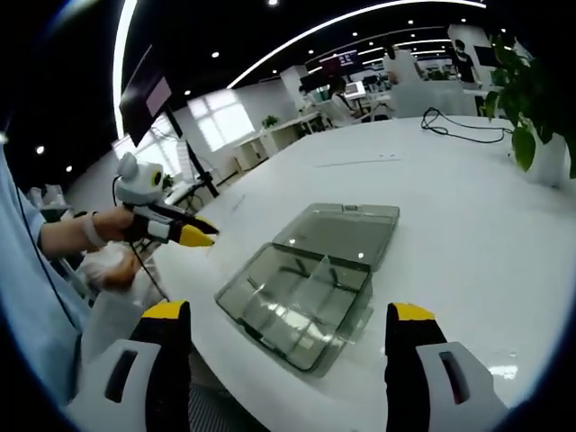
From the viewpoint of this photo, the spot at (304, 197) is 45.5cm away.
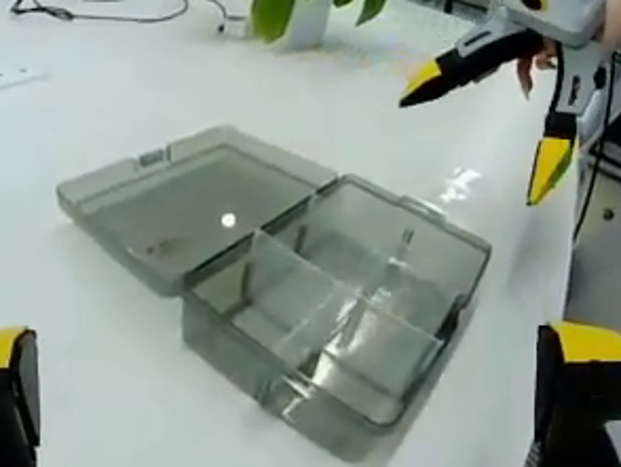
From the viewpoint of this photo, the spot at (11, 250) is 23.4cm away.
